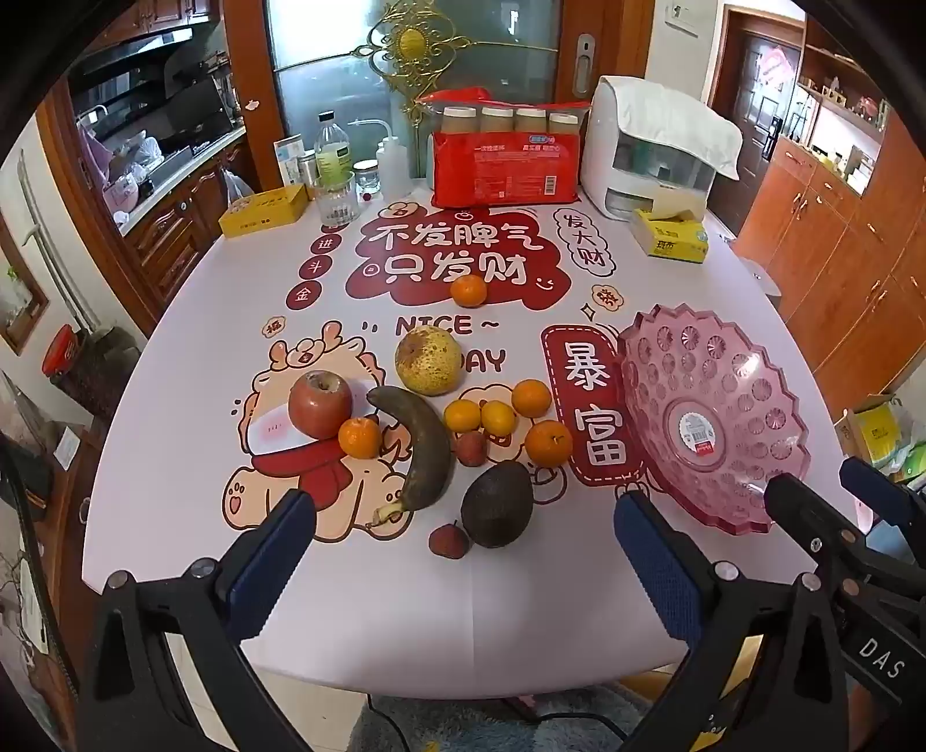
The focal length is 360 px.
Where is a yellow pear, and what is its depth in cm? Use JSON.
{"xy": [429, 359], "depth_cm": 33.7}
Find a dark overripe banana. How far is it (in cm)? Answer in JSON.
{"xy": [421, 457], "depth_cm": 31.2}
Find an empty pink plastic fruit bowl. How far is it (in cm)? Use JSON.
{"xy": [712, 423], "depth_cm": 35.3}
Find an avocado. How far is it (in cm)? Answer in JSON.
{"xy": [496, 504], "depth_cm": 26.7}
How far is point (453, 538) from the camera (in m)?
0.27
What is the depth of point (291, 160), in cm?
59.6
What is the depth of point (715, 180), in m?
2.13
